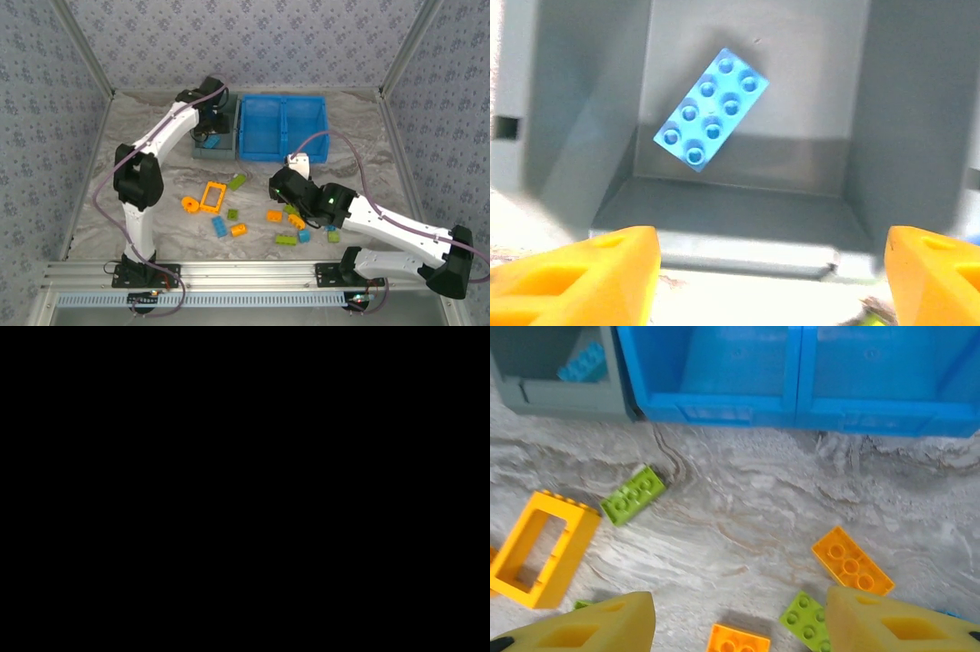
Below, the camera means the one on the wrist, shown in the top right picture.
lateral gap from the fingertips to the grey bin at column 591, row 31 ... 7.0 centimeters to the left
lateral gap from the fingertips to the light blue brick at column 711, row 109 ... 3.2 centimeters to the left
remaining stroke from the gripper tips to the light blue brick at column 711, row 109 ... 10.7 centimeters
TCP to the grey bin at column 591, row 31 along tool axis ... 6.7 centimeters
